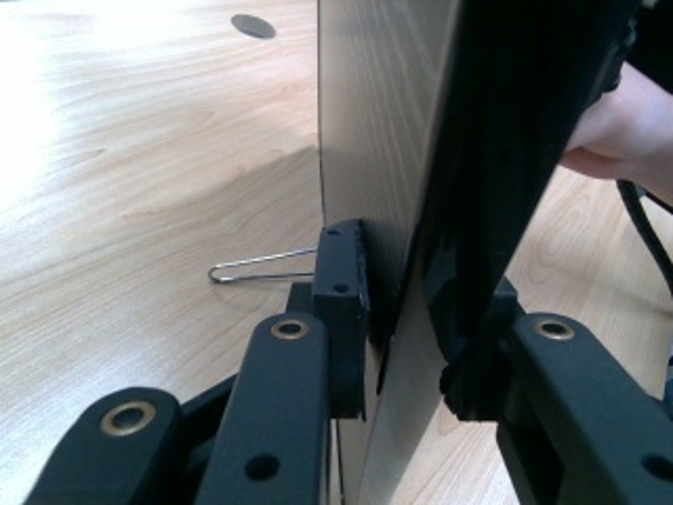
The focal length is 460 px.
**Depth reading at point (240, 238)? (in mm) A rough figure will do.**
303 millimetres

**How distant is point (179, 270) from point (133, 354)? (in mm) A rough figure will do.**
58 millimetres

**What is the distance between the camera and point (194, 278)? (in mm) A rough figure will do.**
272 millimetres

**how far between point (49, 341) and point (68, 230)
(in mm) A rough figure will do.**
72 millimetres

**Which is at less depth: point (564, 312) or point (49, 341)?**
point (49, 341)

